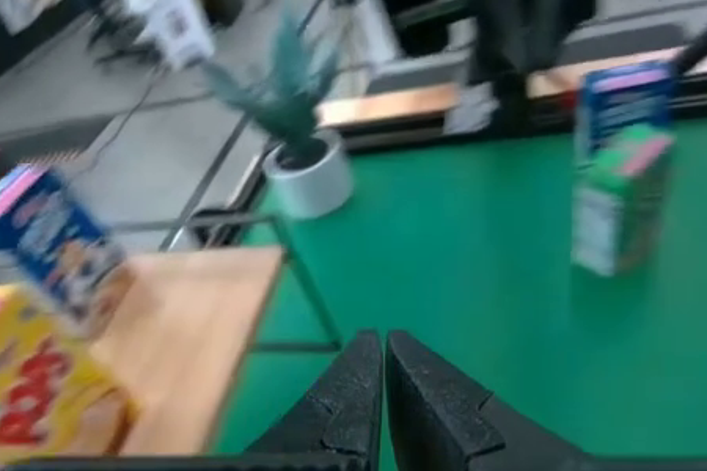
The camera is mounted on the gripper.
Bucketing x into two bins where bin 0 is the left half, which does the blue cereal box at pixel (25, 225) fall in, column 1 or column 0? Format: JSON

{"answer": "column 0"}

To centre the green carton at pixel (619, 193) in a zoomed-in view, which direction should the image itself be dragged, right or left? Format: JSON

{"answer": "left"}

